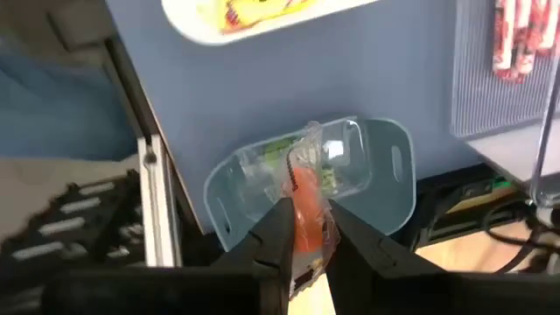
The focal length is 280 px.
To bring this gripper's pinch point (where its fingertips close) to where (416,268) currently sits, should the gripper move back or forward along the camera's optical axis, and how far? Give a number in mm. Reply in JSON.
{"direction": "back", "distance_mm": 51}

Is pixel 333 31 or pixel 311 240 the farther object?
pixel 333 31

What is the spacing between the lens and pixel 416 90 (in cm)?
25.2

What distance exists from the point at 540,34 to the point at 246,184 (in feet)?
0.892

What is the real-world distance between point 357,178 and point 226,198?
12.4 cm

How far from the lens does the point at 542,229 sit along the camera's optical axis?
12.45 inches

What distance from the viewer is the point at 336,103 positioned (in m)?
0.246

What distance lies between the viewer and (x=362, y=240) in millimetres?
72

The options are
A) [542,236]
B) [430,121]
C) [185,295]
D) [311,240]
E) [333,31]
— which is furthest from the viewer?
[542,236]

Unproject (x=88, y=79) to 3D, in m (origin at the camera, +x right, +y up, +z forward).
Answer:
(-0.160, 0.066, 0.232)

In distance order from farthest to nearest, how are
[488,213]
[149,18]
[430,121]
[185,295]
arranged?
[488,213], [430,121], [149,18], [185,295]

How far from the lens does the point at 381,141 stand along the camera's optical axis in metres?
0.239

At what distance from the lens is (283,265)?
6.4 cm

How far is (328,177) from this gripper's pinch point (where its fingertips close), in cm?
16.0

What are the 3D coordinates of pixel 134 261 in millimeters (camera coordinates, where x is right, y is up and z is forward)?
(-151, -104, 287)

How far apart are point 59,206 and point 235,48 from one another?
33.6 cm

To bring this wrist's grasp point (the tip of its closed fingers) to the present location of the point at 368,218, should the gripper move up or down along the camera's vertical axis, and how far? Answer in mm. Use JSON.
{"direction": "down", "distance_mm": 33}

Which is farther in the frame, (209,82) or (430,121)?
(430,121)

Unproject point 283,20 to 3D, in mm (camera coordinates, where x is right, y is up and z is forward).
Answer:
(0, 72, 148)

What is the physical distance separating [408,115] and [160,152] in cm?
22.1

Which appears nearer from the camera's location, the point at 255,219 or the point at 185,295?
the point at 185,295

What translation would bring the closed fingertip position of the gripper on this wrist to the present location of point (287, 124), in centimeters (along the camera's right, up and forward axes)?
(-0.7, 4.8, 13.9)

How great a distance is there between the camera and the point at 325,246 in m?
0.092

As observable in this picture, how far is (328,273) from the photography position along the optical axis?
0.092 m

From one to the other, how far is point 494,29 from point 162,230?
0.308 meters

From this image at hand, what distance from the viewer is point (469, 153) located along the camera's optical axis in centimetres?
28.5

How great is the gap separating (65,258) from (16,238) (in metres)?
0.096
